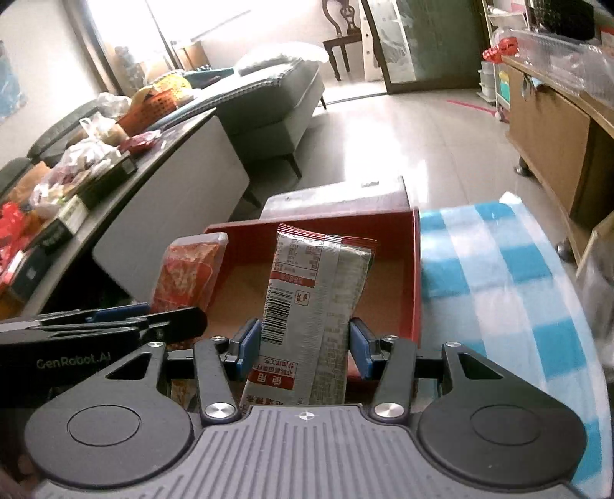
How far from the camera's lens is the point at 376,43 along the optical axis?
4.321 ft

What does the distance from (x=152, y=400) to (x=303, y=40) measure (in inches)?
121.81

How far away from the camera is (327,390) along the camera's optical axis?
4.87 inches

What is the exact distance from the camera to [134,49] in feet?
5.39

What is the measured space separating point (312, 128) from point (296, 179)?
0.56m

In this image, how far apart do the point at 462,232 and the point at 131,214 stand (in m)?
0.59

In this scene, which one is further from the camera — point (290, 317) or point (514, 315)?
point (514, 315)

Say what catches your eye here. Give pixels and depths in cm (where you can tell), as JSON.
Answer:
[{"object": "red snack bag", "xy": [186, 275]}, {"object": "grey sofa", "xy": [276, 100], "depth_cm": 82.3}, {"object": "barcode", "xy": [277, 316], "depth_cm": 13.3}]

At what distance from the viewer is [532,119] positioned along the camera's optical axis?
1.584 ft

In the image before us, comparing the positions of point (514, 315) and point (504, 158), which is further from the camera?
point (504, 158)

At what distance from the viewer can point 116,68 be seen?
1.60 meters

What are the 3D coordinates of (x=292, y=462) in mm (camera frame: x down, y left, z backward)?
(35, 3, -41)

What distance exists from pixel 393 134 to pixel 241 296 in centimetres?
108.4

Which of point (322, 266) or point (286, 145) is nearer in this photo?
point (322, 266)

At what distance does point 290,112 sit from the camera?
88.2 centimetres

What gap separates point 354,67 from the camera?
7.397 feet

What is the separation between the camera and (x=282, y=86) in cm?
79.6

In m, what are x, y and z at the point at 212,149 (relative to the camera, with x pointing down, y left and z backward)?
(-0.327, 0.278, -0.761)
